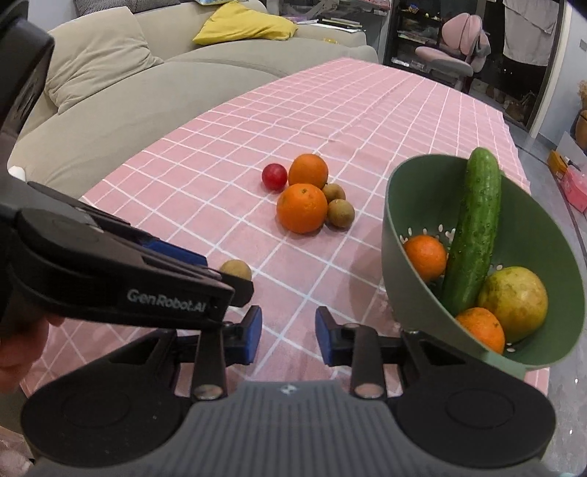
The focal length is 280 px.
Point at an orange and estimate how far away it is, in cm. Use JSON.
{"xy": [302, 206], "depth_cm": 22.9}
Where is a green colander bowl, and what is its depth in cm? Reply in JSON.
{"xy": [425, 189], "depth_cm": 22.2}
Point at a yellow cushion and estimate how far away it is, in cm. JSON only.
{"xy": [233, 22], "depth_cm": 93.8}
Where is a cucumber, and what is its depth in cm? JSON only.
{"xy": [471, 249], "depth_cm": 17.6}
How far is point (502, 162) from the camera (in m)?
0.387
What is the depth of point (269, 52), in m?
0.787
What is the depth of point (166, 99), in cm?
49.2
